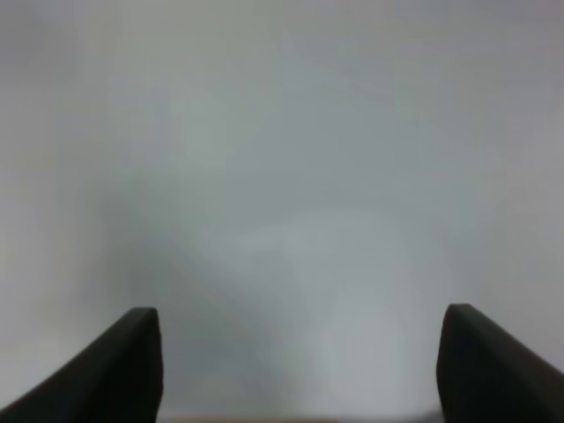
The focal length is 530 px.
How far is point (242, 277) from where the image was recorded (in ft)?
0.872

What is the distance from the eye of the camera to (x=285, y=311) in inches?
10.61

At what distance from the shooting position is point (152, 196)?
0.843 feet

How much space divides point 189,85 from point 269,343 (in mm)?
133

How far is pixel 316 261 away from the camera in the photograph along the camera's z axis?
263mm

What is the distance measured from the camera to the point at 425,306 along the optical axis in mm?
268

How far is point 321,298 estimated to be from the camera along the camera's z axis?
0.877ft

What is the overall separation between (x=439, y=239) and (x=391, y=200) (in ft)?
0.099

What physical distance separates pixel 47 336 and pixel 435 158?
0.211 m

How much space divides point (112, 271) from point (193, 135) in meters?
0.080

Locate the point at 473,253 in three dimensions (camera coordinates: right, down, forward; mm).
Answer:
(93, 22, 260)

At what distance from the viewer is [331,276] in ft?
0.868

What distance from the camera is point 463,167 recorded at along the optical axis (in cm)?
25.0

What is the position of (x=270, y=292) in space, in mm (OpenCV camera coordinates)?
(-5, 42, 267)

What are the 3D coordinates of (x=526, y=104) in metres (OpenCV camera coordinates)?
(0.110, -0.046, 0.242)

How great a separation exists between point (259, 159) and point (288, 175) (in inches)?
0.62

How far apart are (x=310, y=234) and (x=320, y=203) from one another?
16 mm

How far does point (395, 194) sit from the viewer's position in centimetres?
25.4
